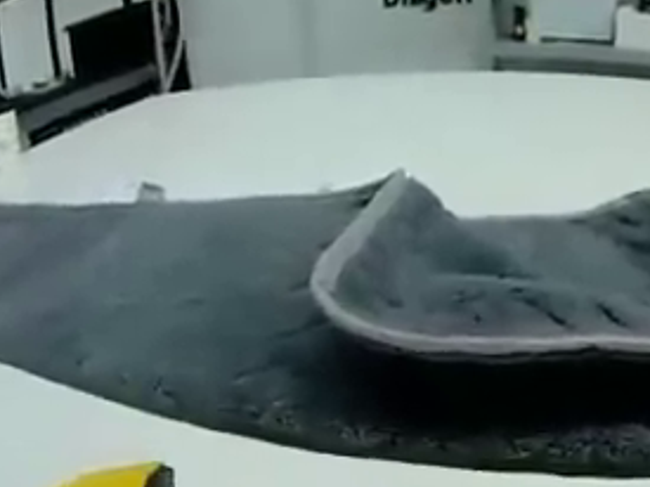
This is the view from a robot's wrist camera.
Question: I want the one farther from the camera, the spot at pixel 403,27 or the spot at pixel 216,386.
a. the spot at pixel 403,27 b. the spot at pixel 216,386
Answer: a.

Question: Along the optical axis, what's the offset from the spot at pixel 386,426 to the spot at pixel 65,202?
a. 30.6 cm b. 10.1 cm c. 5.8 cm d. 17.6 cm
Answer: a.

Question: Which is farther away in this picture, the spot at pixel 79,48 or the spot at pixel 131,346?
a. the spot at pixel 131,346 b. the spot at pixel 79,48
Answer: b.

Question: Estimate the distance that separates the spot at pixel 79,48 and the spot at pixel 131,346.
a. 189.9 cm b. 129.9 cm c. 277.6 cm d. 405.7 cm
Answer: d.

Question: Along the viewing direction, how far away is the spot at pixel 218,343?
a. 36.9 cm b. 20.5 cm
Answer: b.

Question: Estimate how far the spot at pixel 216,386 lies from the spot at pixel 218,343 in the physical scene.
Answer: 2.7 cm

